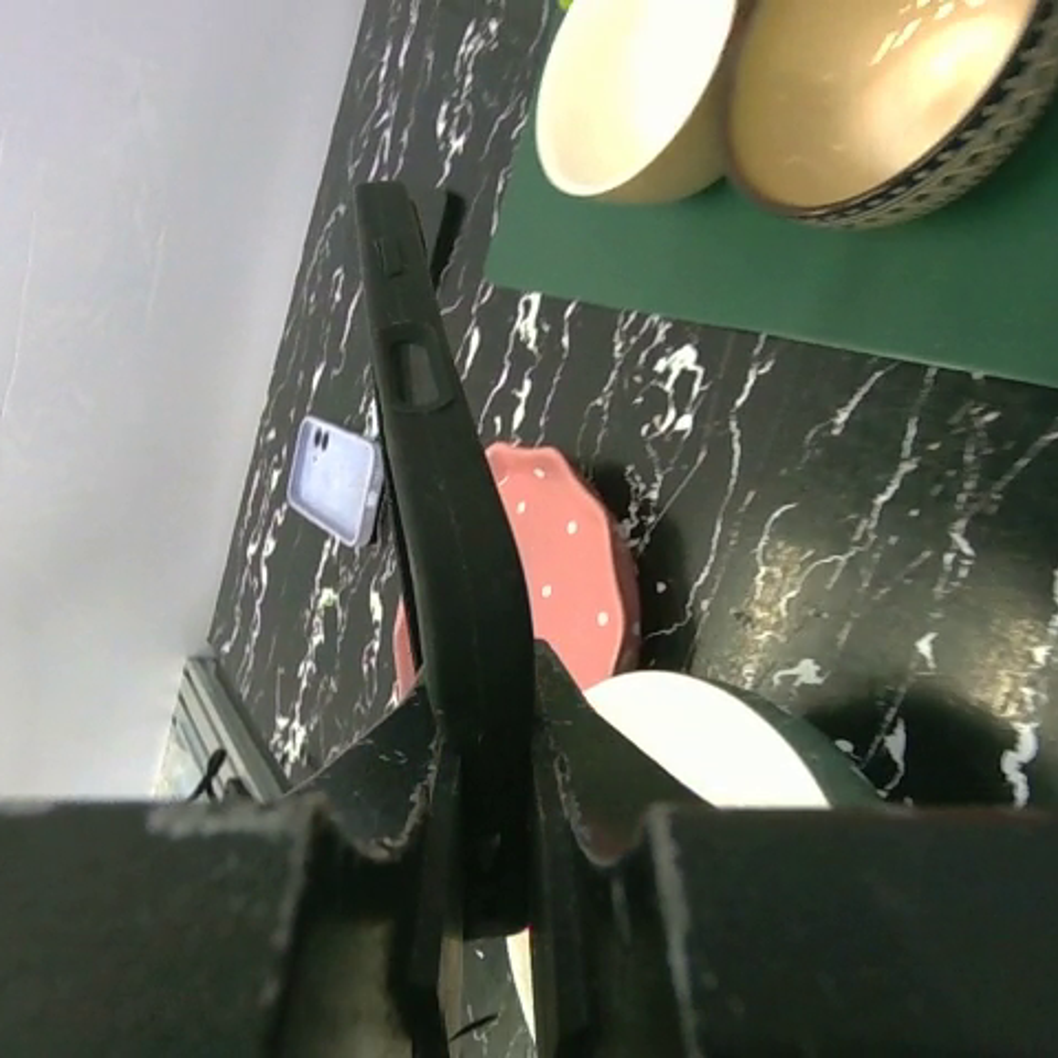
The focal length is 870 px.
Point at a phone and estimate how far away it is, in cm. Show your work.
Pixel: (338, 468)
Opposite edges: (326, 530), (345, 430)
Size in the image = sqrt((345 - 326)**2 + (530 - 430)**2) = 102 px
True size ~ 7.8 cm
Depth = focal length * true size / size in the image = 870 * 7.8 / 102 = 66.5 cm
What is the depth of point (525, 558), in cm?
45.2
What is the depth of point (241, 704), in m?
0.791
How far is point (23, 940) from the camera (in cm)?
3.1
